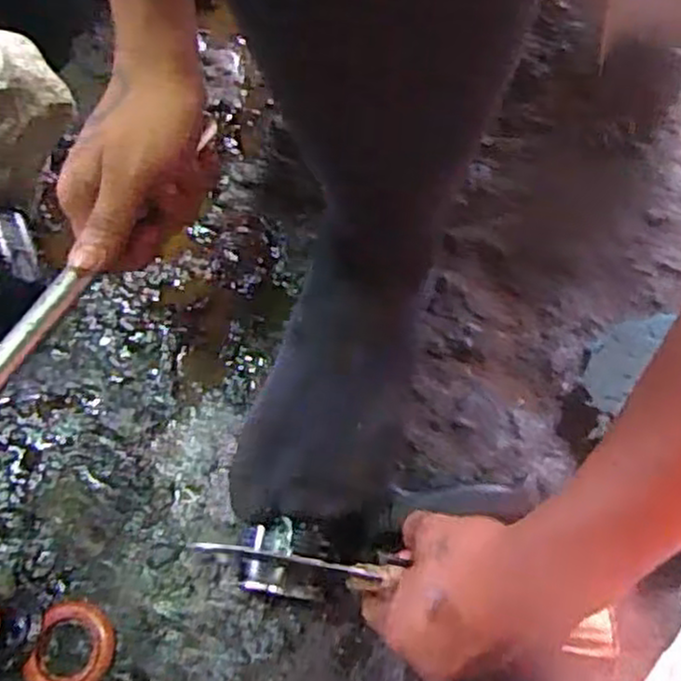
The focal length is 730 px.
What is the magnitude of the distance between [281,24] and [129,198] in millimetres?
169

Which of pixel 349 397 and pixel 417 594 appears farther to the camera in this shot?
pixel 349 397

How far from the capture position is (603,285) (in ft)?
1.812

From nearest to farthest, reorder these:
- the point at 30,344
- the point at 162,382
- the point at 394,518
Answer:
1. the point at 30,344
2. the point at 394,518
3. the point at 162,382

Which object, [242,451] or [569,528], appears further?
[242,451]

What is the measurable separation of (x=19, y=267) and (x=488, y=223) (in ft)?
1.141

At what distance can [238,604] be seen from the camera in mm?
479

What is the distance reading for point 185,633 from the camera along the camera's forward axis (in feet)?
1.560

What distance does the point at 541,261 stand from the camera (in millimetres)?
563

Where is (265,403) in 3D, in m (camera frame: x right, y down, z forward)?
(-0.045, 0.038, 0.448)

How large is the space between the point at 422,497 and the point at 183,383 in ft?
0.620

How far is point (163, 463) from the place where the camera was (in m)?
0.514

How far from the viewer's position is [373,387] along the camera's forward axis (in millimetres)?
455

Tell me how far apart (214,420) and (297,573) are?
0.135 metres

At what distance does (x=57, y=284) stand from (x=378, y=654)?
29.5 cm

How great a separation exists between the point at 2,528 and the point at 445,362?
1.049 feet

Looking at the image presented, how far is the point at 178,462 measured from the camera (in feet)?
1.688

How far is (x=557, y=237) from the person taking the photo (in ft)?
1.870

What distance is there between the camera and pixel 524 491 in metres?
0.473

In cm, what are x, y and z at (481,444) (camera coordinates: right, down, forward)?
(9.8, 7.2, 51.3)

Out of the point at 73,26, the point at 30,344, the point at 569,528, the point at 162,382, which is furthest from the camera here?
the point at 73,26

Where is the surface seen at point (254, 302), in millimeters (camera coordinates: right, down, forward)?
(-64, -29, 554)

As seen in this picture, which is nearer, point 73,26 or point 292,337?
point 292,337
